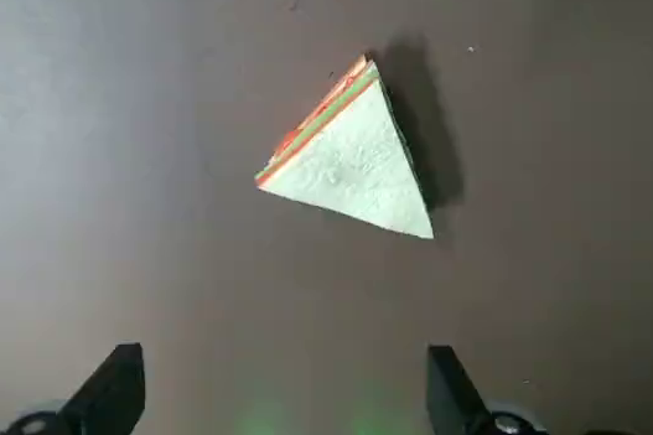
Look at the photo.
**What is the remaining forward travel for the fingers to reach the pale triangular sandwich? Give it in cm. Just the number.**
19.5

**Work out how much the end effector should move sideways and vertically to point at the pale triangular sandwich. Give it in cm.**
right 2.7 and up 4.7

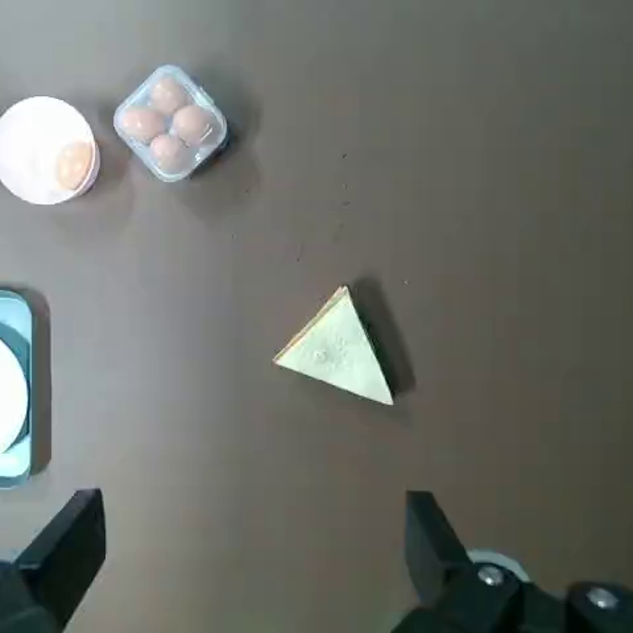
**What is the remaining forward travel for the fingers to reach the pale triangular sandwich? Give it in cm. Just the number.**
42.2

